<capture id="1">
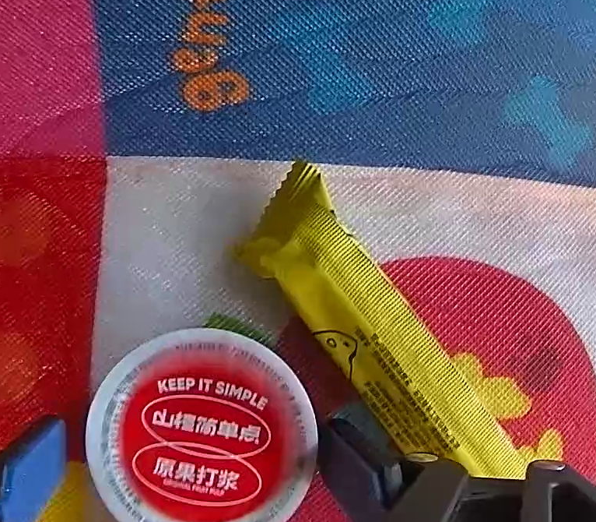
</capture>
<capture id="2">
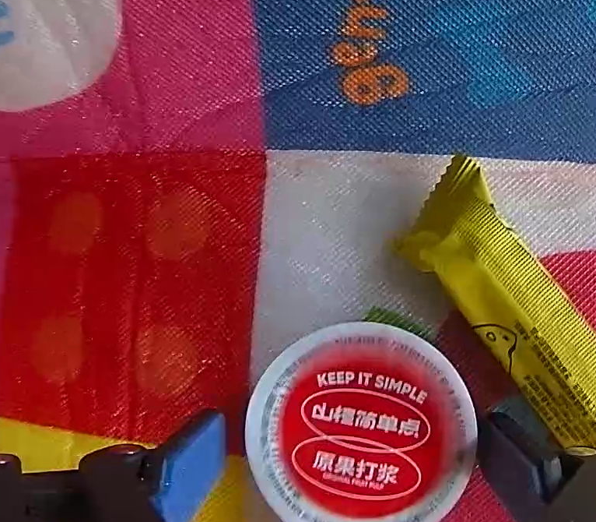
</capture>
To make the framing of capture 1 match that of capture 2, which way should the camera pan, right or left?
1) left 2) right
1
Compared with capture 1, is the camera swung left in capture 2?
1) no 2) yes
2
